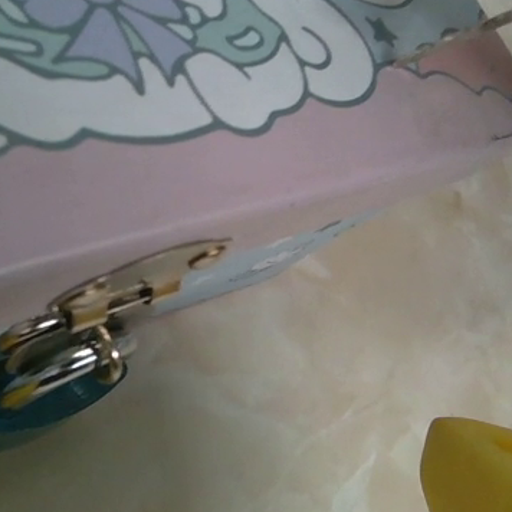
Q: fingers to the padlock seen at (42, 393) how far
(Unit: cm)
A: 2.6cm.
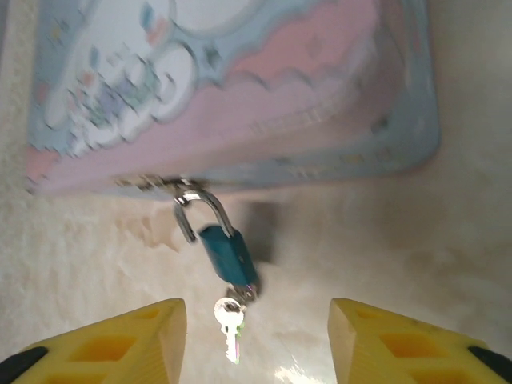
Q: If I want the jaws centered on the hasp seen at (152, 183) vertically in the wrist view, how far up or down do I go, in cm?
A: 2.9cm up.
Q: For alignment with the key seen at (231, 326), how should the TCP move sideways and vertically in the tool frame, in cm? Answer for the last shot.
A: 1.3cm to the left, 5.6cm down.
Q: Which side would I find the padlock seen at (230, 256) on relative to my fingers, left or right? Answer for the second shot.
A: Left.
